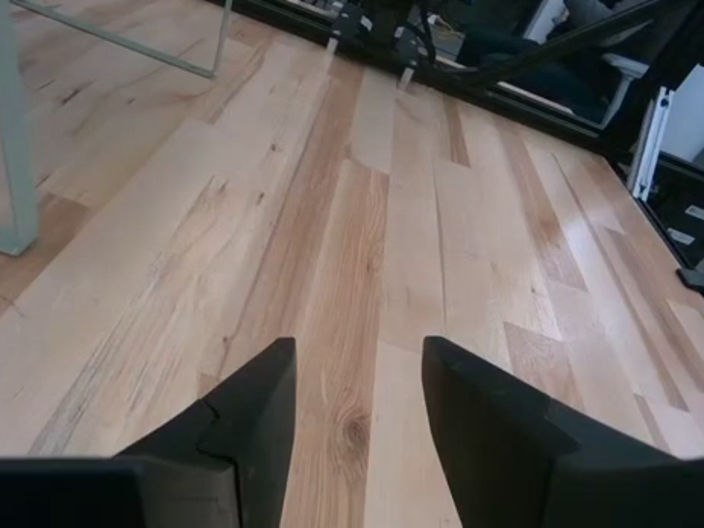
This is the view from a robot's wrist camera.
I want to know how far the point at (322, 413) is from the camera. Answer in a sentence.
The distance from the camera to the point at (322, 413) comes out to 23.3 cm.
70 cm: is the point at (158, 64) farther than that from the camera? Yes or no?
no
Please verify whether the lens is less than 54 cm from the point at (685, 427). Yes or no?
yes
